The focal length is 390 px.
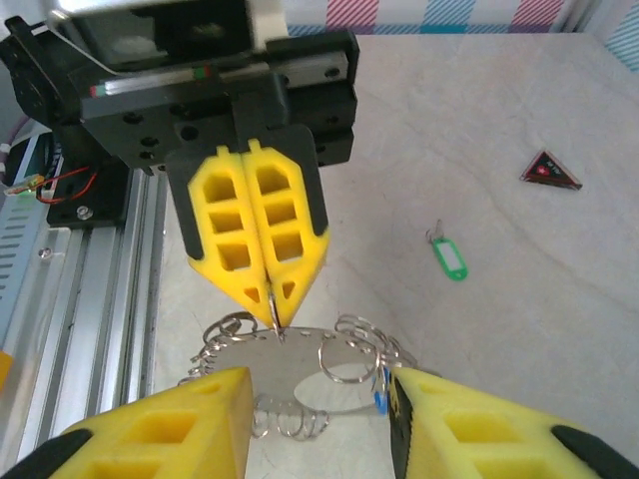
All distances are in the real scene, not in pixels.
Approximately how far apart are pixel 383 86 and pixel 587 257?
1.094 ft

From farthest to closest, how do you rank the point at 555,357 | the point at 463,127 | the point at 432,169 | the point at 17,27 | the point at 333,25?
the point at 333,25
the point at 463,127
the point at 432,169
the point at 555,357
the point at 17,27

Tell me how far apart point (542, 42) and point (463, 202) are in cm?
43.5

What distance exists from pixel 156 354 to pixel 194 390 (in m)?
0.261

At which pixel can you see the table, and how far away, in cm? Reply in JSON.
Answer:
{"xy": [479, 120], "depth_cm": 51.9}

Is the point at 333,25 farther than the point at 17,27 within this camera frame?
Yes

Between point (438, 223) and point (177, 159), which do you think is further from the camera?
point (438, 223)

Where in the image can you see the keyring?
(301, 362)

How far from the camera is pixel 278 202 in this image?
0.446 feet

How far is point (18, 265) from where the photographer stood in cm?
34.6

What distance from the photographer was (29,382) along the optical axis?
291 mm

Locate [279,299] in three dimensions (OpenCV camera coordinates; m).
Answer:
(-0.013, 0.021, 0.138)

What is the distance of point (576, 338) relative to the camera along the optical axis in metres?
0.342

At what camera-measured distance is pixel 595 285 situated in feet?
1.234

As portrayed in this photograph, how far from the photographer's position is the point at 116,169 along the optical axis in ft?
1.332

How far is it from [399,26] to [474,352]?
596mm

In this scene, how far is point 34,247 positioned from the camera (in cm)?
35.7

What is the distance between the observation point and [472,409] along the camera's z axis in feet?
0.230

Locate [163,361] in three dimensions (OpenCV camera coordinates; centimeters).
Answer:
(-11.9, 9.5, 30.8)
